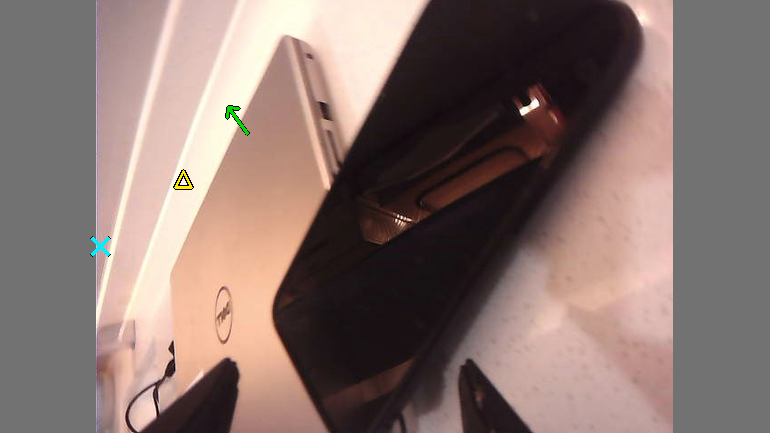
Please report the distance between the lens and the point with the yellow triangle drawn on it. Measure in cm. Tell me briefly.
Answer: Somewhere near 51.1 centimetres.
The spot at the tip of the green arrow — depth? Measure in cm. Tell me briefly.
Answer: Somewhere near 38.9 centimetres.
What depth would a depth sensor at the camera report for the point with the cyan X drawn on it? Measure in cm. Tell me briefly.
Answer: Somewhere near 66.6 centimetres.
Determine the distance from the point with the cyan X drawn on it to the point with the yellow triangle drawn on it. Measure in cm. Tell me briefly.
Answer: 28.2 centimetres
